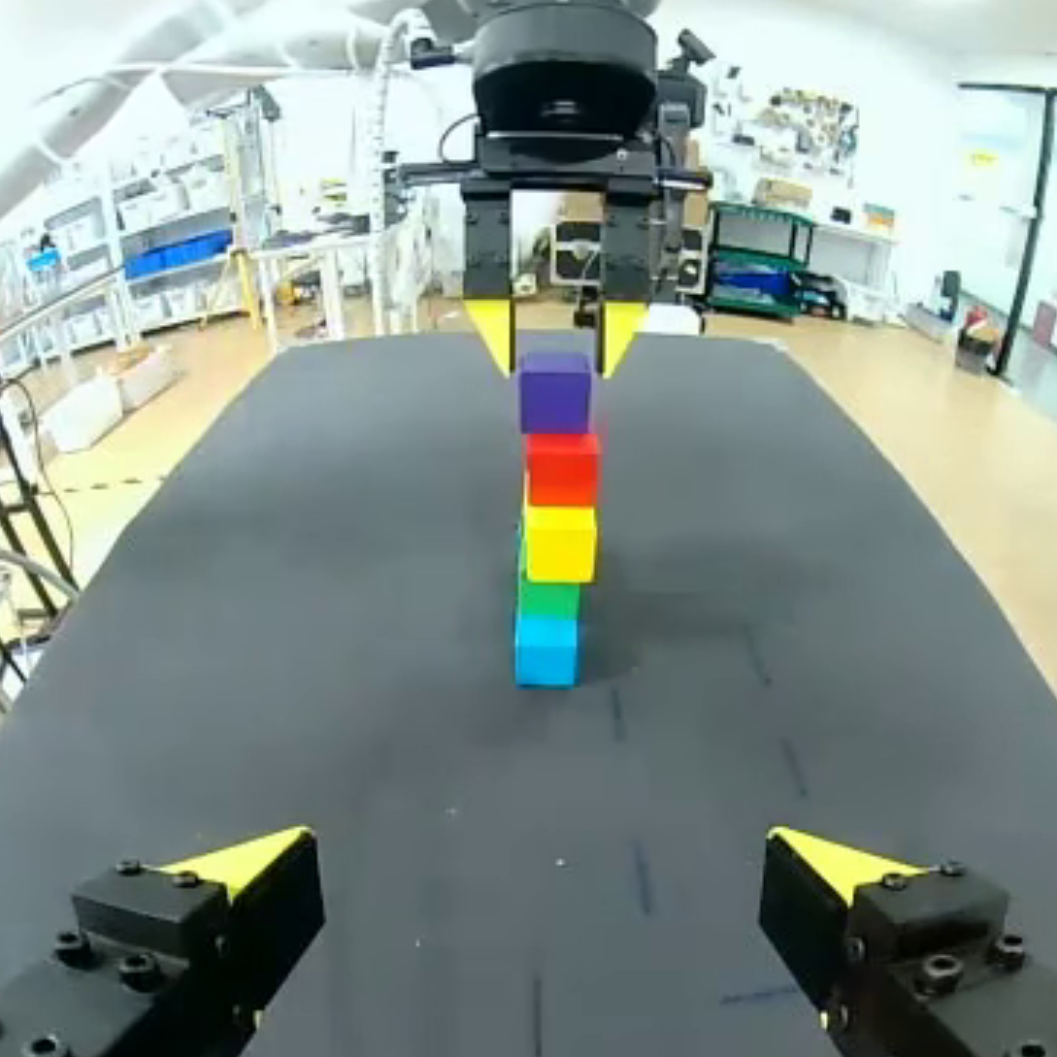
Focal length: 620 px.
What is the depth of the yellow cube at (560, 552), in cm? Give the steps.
Actual span ≈ 3.4 cm
Endpoints: (560, 508), (560, 583)
Apparent span = 583 - 508 = 75 px
Depth = focal length × actual span / apparent span = 620 × 3.4 / 75 = 28.1 cm
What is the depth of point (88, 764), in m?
0.26
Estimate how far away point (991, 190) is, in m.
2.94
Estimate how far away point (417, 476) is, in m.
0.46
